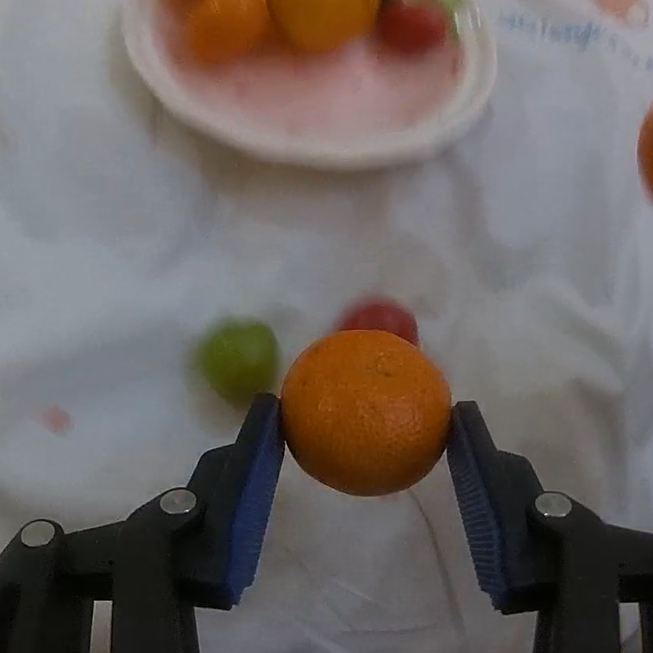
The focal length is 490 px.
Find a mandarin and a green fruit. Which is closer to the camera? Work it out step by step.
Mandarin: at (366, 412), depth: about 10.4 cm
Green fruit: at (237, 357), depth: about 16.7 cm
Depths: 10.4 < 16.7
Closer: mandarin
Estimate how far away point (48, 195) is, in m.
0.17
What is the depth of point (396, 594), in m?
0.16
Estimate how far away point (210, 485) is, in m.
0.08
